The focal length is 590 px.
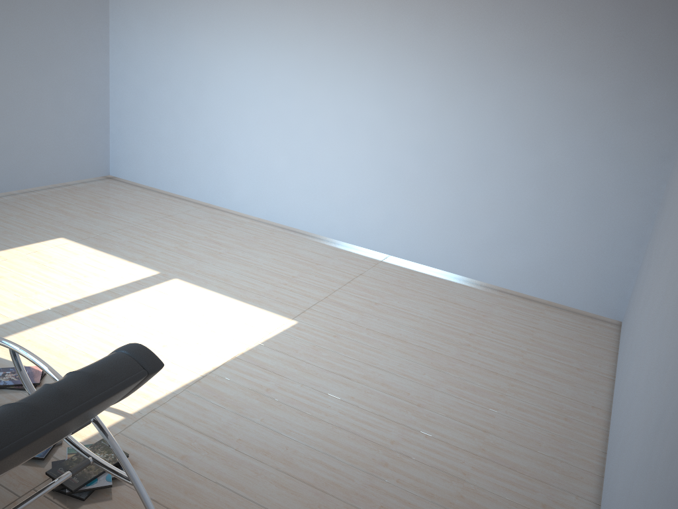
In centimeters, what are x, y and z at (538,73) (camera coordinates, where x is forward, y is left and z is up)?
(507, -172, 156)

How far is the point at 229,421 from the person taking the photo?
327cm

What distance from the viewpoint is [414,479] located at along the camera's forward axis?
9.91 ft

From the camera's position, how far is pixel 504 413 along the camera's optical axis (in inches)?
146

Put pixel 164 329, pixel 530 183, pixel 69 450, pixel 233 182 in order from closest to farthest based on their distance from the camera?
pixel 69 450, pixel 164 329, pixel 530 183, pixel 233 182

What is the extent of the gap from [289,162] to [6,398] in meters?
3.90

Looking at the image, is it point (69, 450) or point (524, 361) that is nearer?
point (69, 450)

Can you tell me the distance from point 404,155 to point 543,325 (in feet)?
6.85

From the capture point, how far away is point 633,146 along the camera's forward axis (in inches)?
192

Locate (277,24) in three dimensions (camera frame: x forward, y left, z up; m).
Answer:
(6.09, 0.64, 2.38)

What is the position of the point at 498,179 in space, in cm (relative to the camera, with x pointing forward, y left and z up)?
(545, -148, 69)

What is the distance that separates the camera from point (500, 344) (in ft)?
15.1

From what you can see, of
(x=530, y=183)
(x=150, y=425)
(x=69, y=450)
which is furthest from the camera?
(x=530, y=183)

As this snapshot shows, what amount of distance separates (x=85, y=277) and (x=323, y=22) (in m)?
3.32

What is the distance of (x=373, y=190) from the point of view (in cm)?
605

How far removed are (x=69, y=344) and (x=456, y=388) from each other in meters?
2.55

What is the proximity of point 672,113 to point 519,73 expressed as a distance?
1.26m

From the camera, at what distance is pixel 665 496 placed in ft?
5.37

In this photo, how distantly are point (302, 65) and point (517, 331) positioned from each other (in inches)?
134

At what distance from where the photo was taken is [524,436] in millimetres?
3500

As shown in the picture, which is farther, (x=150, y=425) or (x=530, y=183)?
(x=530, y=183)

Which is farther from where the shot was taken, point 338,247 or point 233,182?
point 233,182

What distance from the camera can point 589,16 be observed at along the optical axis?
479 cm
